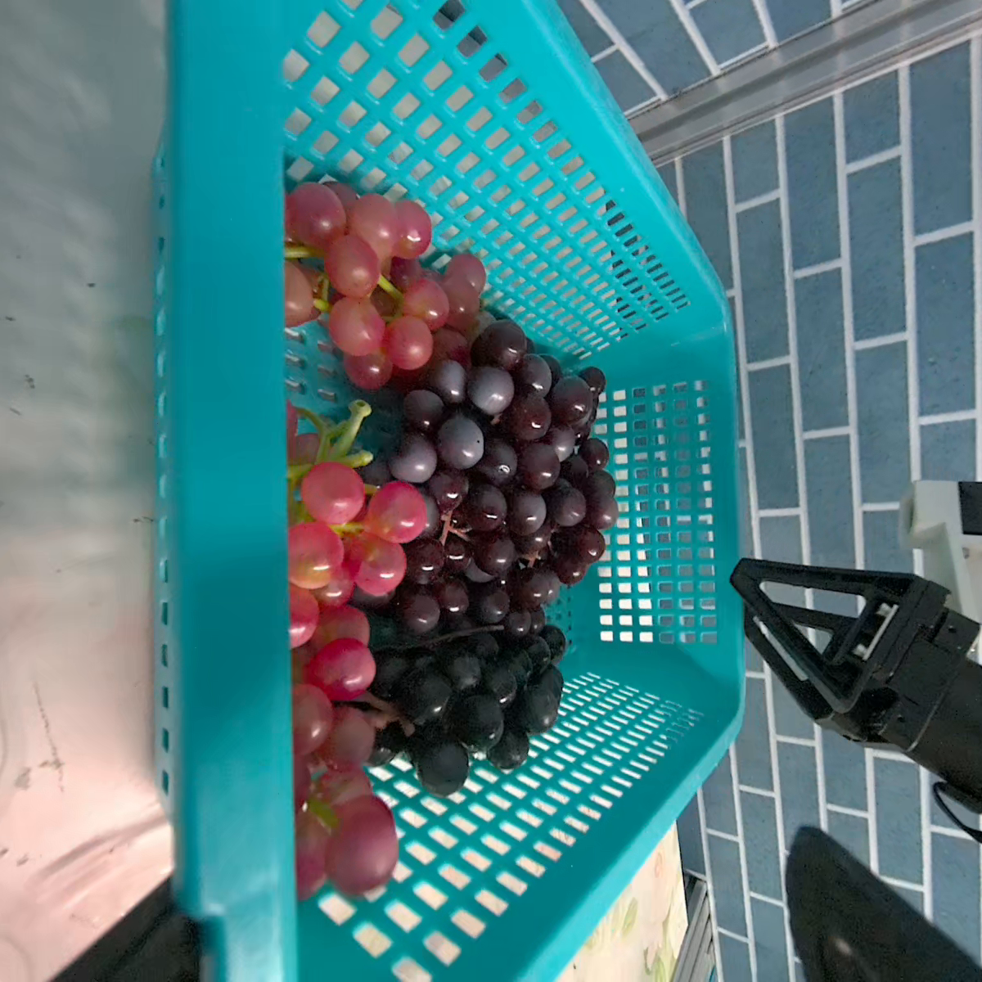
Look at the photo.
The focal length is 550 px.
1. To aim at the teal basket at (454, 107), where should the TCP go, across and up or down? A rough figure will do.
21 mm to the left and 121 mm up in the gripper's frame.
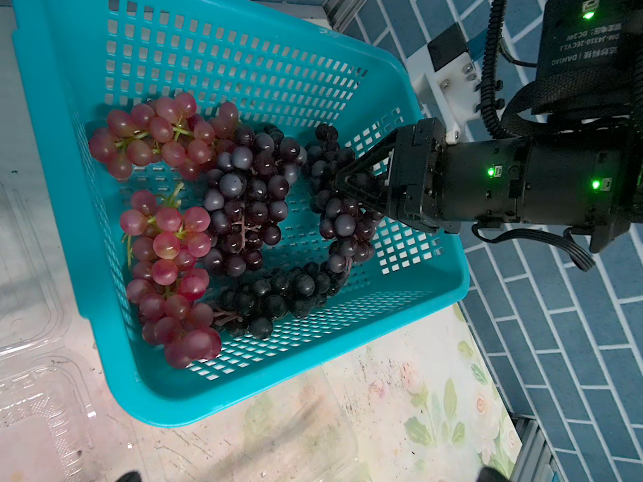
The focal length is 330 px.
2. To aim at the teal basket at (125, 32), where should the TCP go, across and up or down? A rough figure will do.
126 mm to the left and 128 mm up in the gripper's frame.
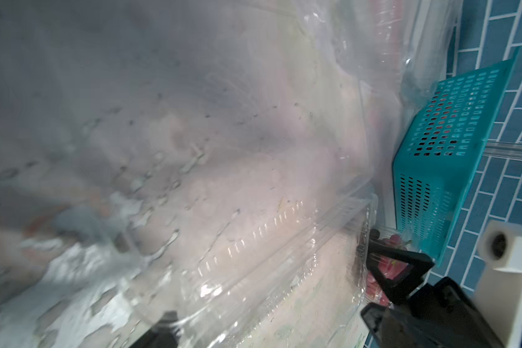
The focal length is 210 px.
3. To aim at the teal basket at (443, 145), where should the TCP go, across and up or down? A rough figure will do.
246 mm to the right and 13 mm up in the gripper's frame.
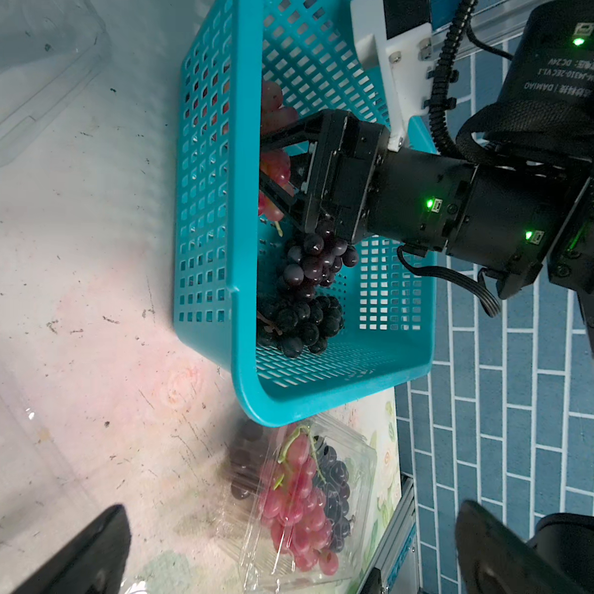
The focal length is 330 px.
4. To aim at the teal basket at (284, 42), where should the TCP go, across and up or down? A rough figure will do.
6 mm to the left and 146 mm up in the gripper's frame.
